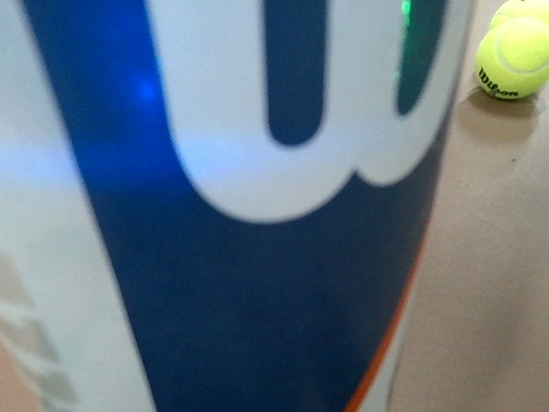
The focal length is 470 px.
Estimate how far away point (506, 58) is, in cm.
39.7
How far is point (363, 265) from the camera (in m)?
0.06
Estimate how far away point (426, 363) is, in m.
0.23
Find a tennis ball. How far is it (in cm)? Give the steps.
Pixel: (517, 56)
Endpoints: (517, 18), (517, 98)
Apparent size = 98 − 18 = 80 px
Actual size ≈ 6.5 cm
Depth = focal length × actual size / apparent size = 470 × 6.5 / 80 = 38.2 cm
